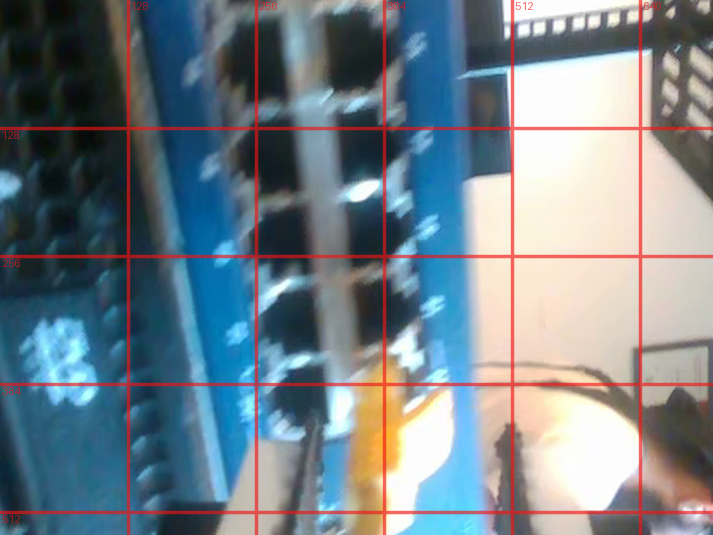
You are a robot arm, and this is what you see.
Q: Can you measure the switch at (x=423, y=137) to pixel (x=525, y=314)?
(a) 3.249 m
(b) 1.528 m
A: (a)
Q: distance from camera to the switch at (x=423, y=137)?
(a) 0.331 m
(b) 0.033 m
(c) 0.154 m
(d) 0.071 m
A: (c)
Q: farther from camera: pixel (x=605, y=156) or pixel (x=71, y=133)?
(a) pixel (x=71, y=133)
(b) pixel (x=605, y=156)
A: (b)
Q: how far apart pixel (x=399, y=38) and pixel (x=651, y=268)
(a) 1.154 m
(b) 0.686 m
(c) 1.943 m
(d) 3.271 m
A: (d)
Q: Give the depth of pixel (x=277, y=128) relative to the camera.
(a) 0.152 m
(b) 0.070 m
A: (a)
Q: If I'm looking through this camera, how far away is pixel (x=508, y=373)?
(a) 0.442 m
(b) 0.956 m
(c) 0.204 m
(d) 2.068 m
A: (d)
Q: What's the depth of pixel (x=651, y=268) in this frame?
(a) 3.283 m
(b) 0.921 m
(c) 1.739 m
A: (a)
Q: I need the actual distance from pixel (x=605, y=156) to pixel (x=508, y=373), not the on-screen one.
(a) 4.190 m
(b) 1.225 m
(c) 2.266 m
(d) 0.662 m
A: (b)
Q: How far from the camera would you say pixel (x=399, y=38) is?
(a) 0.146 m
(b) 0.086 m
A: (a)
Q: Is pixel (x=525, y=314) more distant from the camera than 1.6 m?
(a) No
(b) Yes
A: (b)
